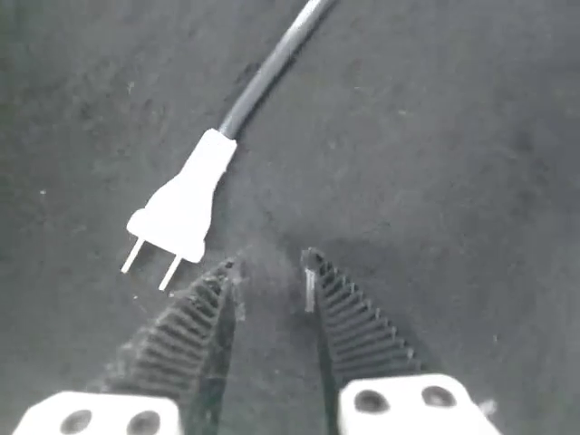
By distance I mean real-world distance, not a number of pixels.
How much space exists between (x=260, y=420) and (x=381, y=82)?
132 millimetres

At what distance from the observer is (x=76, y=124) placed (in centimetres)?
12.7

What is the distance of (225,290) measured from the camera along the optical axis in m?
0.112

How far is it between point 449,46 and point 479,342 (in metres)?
0.109

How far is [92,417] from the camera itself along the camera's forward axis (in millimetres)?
71

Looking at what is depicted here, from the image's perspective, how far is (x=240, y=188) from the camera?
13.6 centimetres

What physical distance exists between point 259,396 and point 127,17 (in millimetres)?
137

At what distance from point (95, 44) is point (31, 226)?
6.1cm

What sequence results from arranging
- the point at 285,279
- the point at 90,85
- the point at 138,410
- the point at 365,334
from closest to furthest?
1. the point at 138,410
2. the point at 365,334
3. the point at 90,85
4. the point at 285,279

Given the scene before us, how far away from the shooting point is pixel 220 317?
0.340 ft

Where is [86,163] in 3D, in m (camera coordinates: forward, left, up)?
(0.130, 0.063, 0.015)

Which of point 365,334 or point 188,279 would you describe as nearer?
point 365,334

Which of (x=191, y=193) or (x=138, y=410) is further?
(x=191, y=193)

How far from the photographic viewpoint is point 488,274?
15.2cm

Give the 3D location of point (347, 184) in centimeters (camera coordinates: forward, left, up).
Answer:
(13.9, -2.1, 0.9)

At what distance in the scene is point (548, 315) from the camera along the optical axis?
15.9 cm

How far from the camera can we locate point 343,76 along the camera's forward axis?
129 mm

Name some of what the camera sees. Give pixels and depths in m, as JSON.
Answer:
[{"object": "plug", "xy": [182, 213], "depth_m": 0.133}]
